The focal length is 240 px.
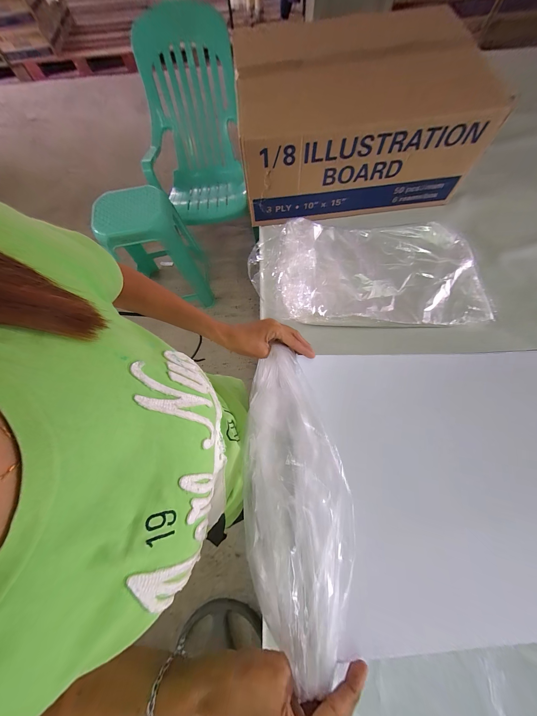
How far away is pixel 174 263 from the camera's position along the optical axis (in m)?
1.551

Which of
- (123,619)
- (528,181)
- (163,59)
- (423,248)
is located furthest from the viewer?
(163,59)

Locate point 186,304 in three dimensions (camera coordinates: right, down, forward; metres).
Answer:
(-0.132, -0.085, 0.380)

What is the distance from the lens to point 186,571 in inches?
8.03

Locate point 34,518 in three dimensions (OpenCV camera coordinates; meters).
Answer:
(-0.124, 0.085, 0.126)

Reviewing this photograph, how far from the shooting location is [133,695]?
8.46 inches

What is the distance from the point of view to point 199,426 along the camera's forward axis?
24.3 cm

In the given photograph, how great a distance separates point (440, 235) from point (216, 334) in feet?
2.039

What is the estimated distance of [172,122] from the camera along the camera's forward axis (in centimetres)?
159.6

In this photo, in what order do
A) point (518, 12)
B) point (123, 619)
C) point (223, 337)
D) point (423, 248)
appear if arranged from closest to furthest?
point (123, 619)
point (223, 337)
point (423, 248)
point (518, 12)

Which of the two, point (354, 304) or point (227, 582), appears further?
point (227, 582)

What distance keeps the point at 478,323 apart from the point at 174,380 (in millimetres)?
638

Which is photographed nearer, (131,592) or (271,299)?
(131,592)

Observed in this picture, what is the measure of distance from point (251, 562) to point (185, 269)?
1640mm

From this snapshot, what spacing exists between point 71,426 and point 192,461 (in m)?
0.111

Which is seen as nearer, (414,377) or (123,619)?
(123,619)

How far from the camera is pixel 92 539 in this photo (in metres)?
0.151

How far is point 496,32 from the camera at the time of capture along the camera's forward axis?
107.2cm

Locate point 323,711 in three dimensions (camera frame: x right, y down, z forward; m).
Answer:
(0.048, 0.305, 0.205)

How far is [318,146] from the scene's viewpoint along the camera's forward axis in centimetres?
49.2

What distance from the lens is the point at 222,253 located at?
188.6 cm

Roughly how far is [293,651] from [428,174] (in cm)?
88.0

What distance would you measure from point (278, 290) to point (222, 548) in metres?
1.289
